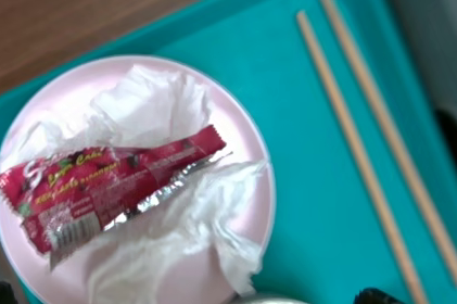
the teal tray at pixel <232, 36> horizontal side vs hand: right
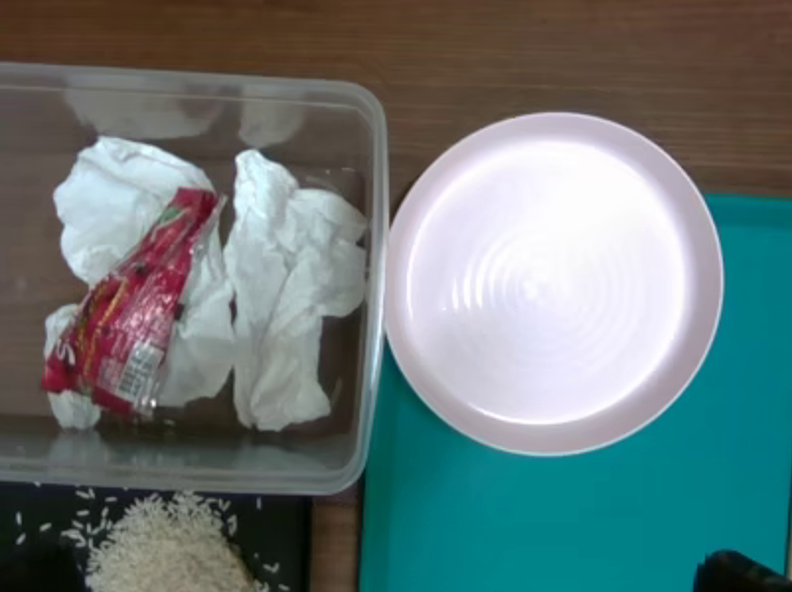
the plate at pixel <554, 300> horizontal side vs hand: right
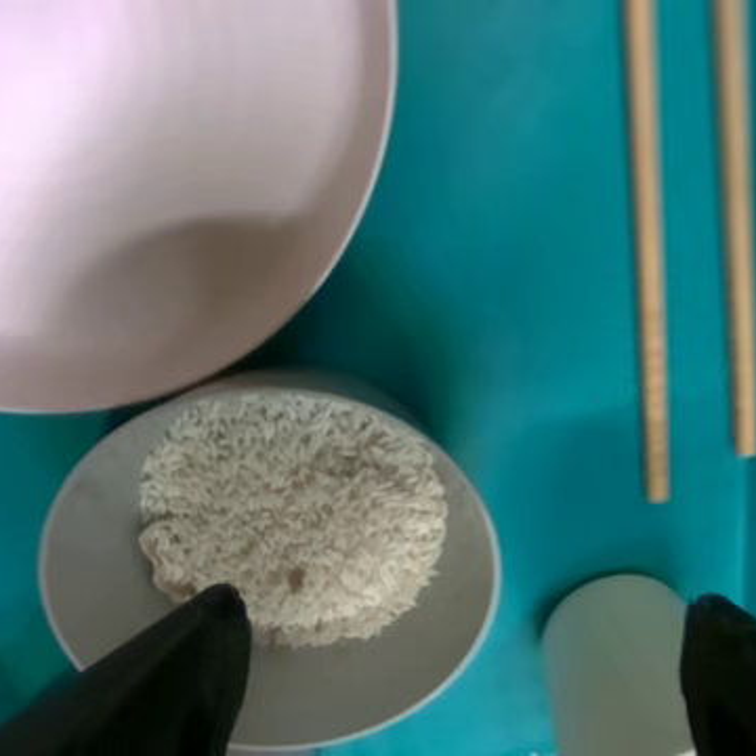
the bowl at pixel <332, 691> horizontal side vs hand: left
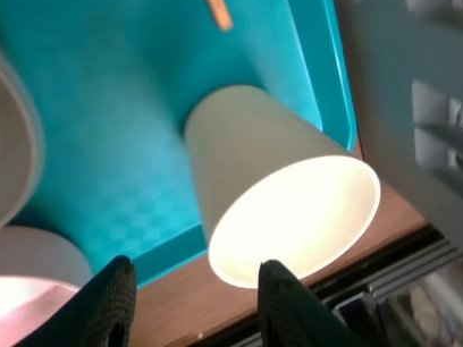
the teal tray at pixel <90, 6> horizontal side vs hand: left
